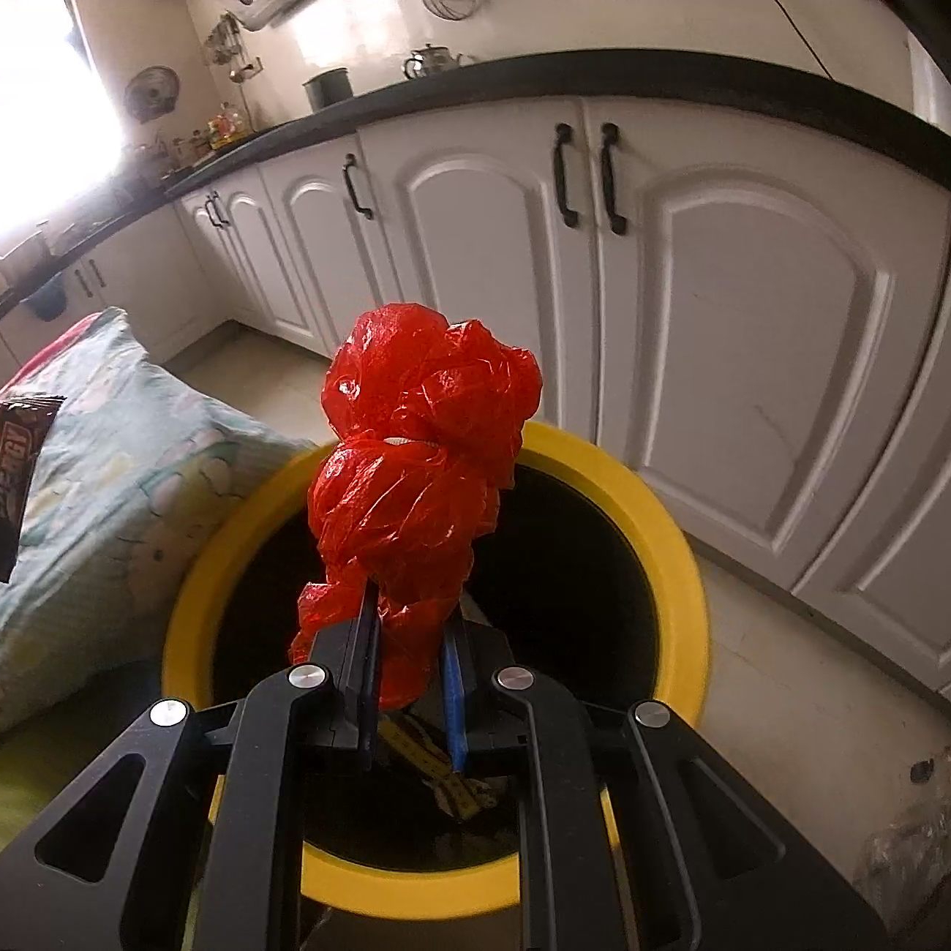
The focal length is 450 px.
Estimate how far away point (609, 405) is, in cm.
58.9
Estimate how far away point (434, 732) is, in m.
0.338
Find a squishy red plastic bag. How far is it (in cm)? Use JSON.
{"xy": [421, 483], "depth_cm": 10.8}
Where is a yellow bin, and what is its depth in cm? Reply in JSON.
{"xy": [670, 527], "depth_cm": 18.9}
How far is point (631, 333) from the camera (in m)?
0.482
